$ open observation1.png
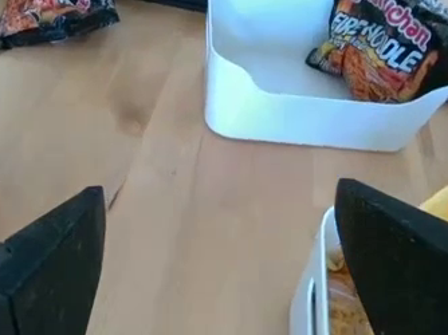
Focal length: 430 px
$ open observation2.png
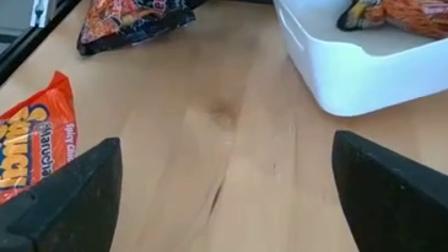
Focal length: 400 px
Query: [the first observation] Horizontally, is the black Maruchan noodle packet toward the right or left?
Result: left
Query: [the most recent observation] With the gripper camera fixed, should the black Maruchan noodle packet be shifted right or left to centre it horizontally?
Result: right
